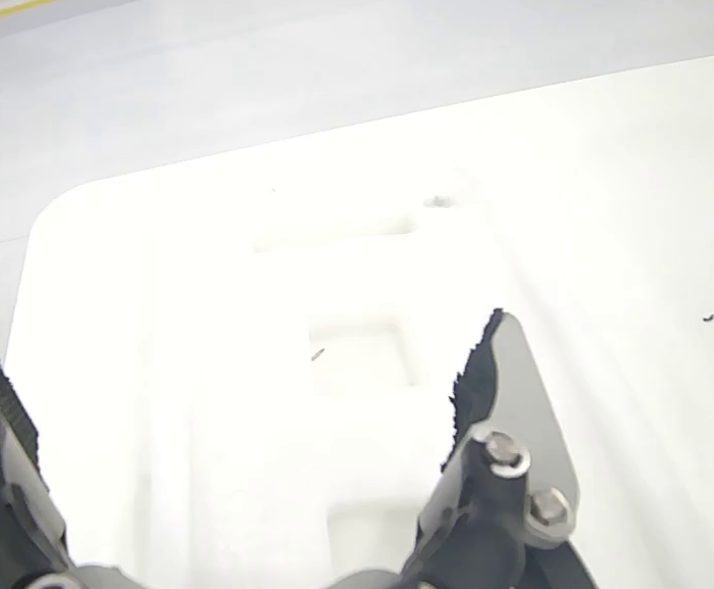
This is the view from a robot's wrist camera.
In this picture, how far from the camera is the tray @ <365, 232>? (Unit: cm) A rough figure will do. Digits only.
30
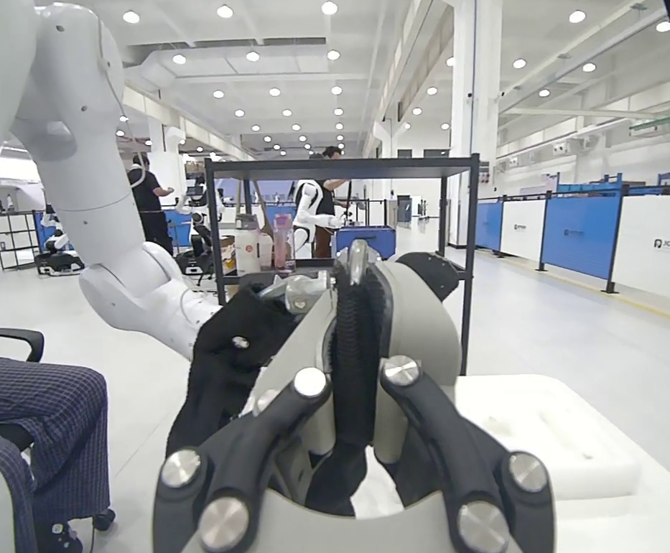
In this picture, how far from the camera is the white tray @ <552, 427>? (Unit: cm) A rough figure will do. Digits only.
45
